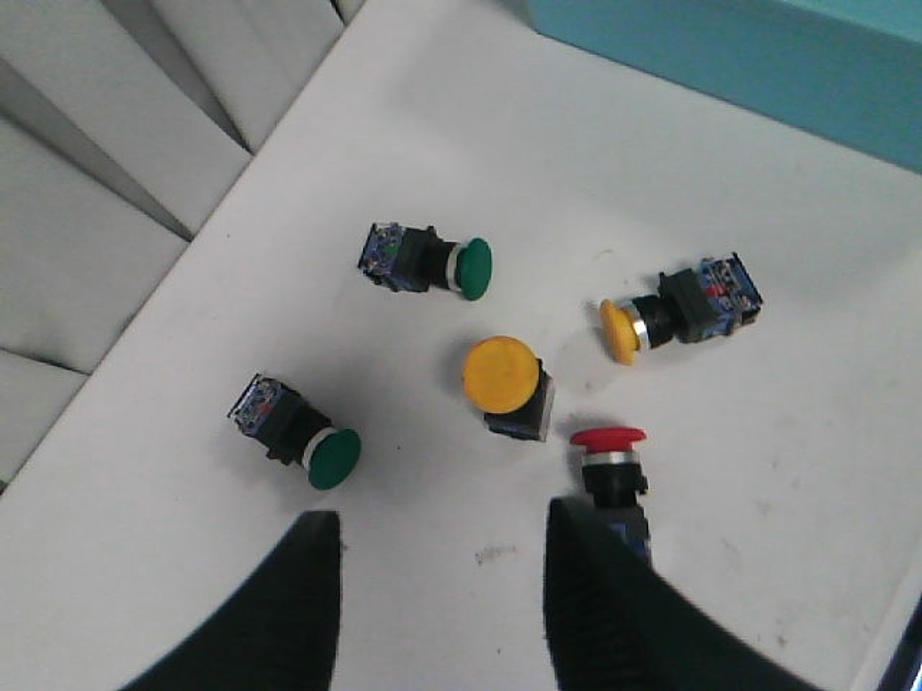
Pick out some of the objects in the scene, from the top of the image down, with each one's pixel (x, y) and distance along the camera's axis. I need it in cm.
teal box: [847, 72]; 36.1 cm
green push button switch: [474, 269]; 42.7 cm
green push button switch: [332, 461]; 41.6 cm

